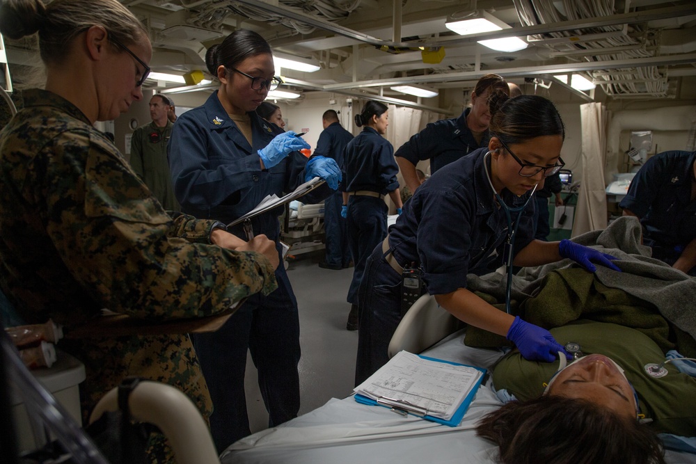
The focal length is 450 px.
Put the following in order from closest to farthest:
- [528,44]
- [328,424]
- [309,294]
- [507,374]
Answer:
[328,424]
[507,374]
[528,44]
[309,294]

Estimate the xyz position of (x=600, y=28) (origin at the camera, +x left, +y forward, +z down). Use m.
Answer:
(-1.90, 3.37, -1.53)

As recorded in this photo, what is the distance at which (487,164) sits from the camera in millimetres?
1579

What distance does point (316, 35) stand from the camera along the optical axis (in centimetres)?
448

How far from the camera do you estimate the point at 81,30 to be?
0.85 metres

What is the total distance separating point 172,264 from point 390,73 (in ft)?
23.7

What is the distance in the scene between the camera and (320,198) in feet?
6.82

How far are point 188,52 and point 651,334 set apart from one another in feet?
14.9

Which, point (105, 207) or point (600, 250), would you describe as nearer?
point (105, 207)

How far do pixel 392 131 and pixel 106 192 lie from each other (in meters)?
6.92

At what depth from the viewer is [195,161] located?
1.67 meters

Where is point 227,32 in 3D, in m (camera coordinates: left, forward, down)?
(1.49, 5.56, -2.48)

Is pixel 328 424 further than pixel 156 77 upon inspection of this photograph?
No

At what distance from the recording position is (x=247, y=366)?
3100 mm

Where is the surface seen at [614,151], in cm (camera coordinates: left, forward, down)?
(-398, 670, -121)

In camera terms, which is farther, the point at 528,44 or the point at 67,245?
the point at 528,44

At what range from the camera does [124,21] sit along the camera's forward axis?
0.89 m

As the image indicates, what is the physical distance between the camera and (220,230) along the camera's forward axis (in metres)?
1.34

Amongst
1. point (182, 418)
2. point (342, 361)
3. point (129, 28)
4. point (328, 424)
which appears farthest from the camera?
point (342, 361)

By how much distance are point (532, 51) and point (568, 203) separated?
238 cm

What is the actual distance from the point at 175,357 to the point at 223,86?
121 centimetres

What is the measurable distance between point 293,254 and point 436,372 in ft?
15.5

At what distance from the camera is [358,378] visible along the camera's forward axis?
198 cm
